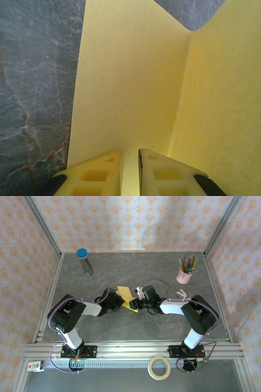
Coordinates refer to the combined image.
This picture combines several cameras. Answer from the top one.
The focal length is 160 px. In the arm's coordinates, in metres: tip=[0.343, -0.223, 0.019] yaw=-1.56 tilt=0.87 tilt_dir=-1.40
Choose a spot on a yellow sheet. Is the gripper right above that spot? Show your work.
Yellow sheet: at (130, 82)
Where the gripper would land: (123, 153)
Error right in the image: about 0.008 m
Error up in the image: about 0.043 m
Image right, in the arm's axes = (cos(yaw), sin(yaw)) = (cos(-1.56), sin(-1.56)) = (0.011, -1.000)
Image up, in the arm's axes = (-sin(yaw), cos(yaw)) = (1.000, 0.011)
Move = error right * image right + error up * image up = 0.008 * (0.011, -1.000) + 0.043 * (1.000, 0.011) = (0.043, -0.008) m
New position = tip + move = (0.343, -0.223) + (0.043, -0.008) = (0.386, -0.231) m
Length of the move = sqrt(0.043^2 + (-0.008)^2) = 0.044 m
Lined up (within 0.02 m)? 0.044 >= 0.02, so no
